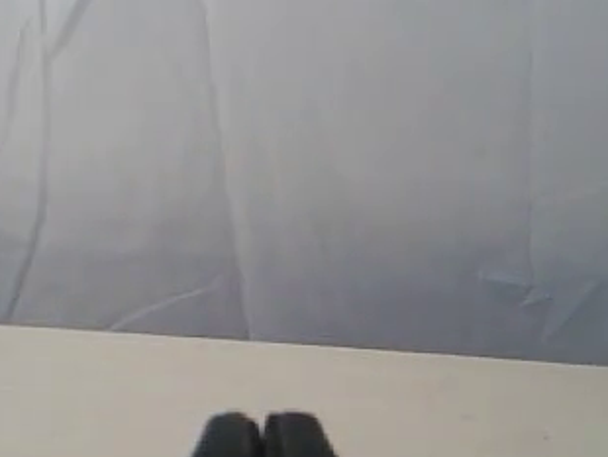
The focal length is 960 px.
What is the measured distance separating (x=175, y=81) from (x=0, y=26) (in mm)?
162

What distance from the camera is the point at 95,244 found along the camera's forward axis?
87.8 centimetres

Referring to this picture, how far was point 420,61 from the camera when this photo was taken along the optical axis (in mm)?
736

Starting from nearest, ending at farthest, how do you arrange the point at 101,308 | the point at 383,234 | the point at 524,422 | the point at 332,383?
the point at 524,422 → the point at 332,383 → the point at 383,234 → the point at 101,308

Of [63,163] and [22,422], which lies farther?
[63,163]

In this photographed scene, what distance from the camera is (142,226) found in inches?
33.76

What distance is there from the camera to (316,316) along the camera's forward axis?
84.5cm

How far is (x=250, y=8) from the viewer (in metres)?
0.755

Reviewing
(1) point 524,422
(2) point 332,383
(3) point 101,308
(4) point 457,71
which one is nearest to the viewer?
(1) point 524,422

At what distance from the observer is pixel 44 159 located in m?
0.857

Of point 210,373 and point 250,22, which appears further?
point 250,22

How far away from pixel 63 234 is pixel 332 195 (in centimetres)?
26.1

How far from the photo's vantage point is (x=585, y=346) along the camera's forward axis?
2.574 feet

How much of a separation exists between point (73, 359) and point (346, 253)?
0.800ft

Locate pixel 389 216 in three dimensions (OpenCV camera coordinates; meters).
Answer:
(0.070, -0.010, 0.791)

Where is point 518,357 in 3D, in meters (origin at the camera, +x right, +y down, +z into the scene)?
(0.177, 0.107, 0.805)

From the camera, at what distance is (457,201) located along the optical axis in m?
0.770

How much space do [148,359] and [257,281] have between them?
0.170 m

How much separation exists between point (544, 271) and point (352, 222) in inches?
6.20

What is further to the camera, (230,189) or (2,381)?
(230,189)

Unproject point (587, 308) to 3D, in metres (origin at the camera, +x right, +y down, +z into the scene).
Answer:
(0.223, 0.063, 0.773)

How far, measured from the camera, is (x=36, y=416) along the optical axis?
2.091 feet

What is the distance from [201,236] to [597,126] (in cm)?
34.0
